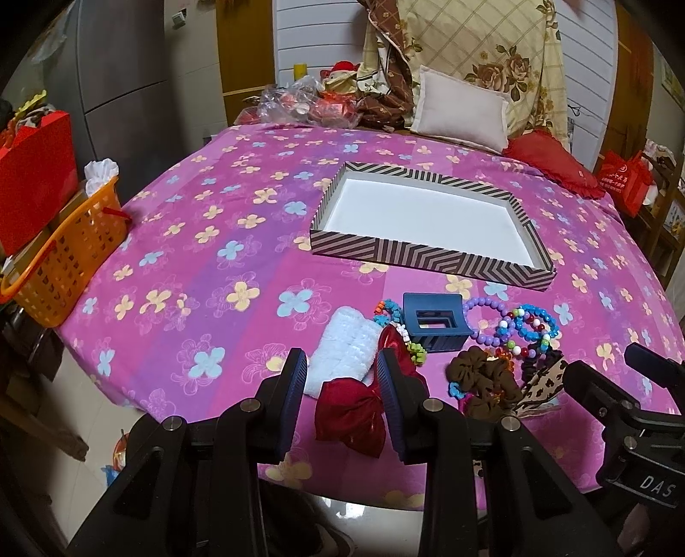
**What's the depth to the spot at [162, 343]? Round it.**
24 cm

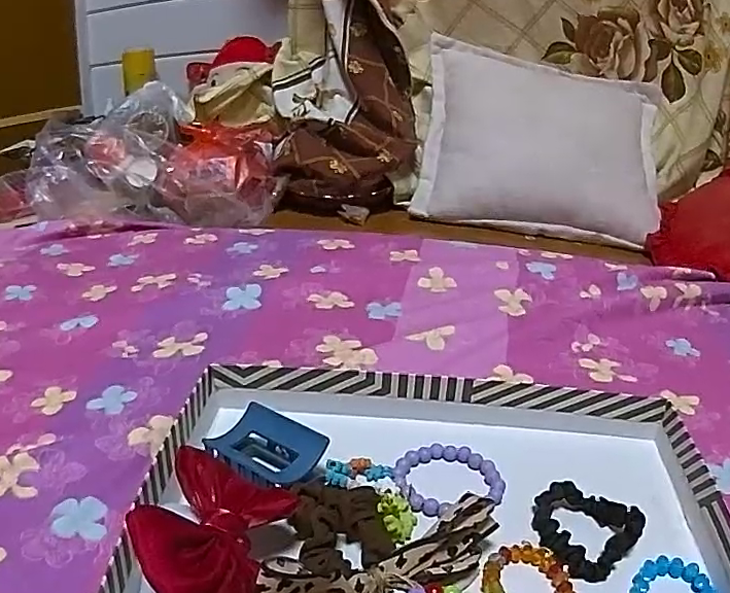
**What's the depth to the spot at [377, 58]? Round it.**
102 cm

